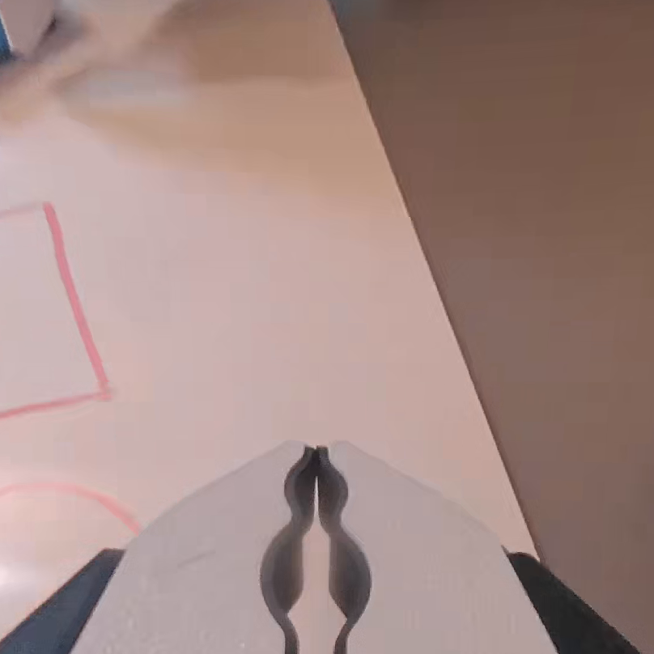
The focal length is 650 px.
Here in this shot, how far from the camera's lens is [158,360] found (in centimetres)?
20.0

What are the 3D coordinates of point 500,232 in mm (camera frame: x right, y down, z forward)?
(57, -26, 232)

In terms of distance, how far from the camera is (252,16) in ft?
0.926

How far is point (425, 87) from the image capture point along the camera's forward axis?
26.6cm

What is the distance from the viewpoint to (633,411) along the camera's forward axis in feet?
0.646

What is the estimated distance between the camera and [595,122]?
0.260 m

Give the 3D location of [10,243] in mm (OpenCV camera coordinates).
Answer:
(-102, -23, 222)

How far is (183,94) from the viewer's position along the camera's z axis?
0.260m

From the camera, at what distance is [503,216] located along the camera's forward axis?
0.236m

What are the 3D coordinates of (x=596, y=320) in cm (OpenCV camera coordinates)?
(8.5, 0.2, 21.4)

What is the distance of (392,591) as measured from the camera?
0.270 ft

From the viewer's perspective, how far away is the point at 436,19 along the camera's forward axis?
28.6 cm
